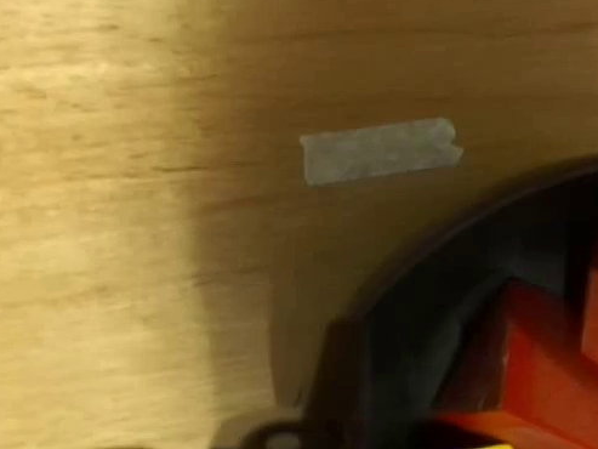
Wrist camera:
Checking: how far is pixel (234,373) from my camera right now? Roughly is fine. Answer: 25 centimetres
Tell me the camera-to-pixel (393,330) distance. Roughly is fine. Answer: 23 centimetres
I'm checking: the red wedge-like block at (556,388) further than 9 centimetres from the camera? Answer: Yes
